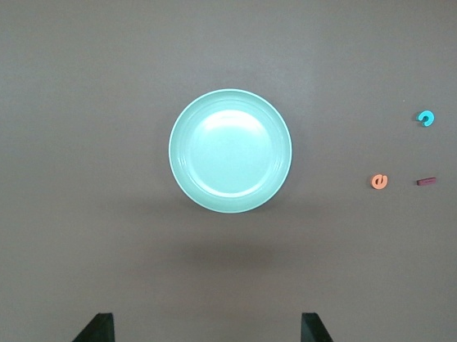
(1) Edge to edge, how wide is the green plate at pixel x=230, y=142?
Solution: Around 19.5 centimetres across.
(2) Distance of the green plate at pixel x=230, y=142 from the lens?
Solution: The green plate at pixel x=230, y=142 sits about 52.6 centimetres away.
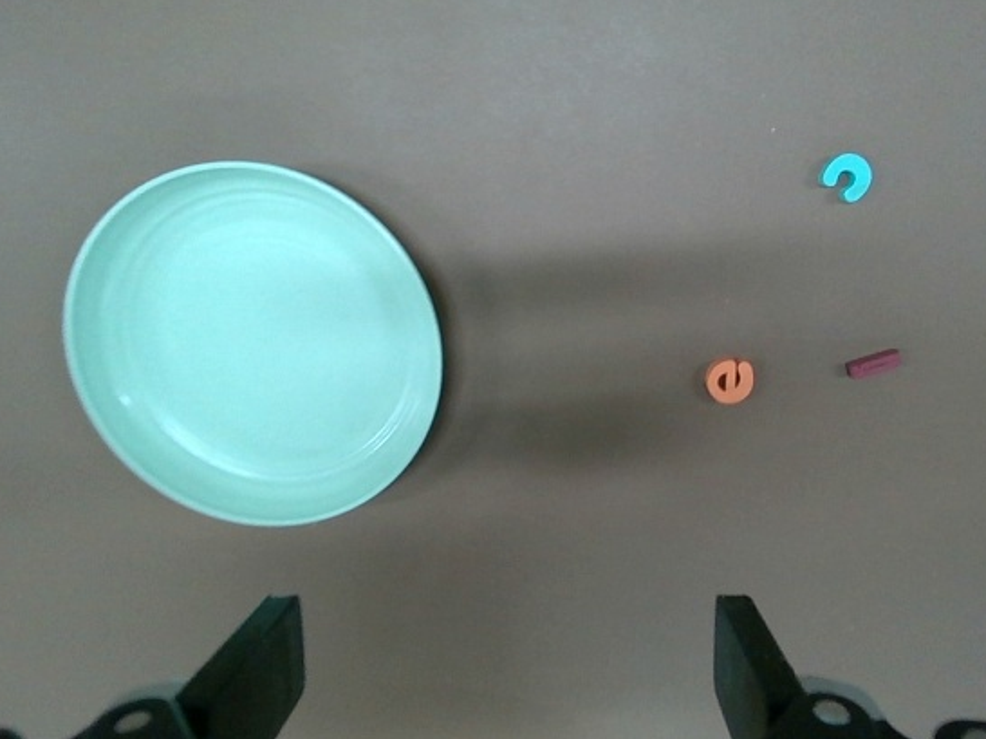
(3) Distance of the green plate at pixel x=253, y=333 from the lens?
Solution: The green plate at pixel x=253, y=333 sits about 38.4 centimetres away.
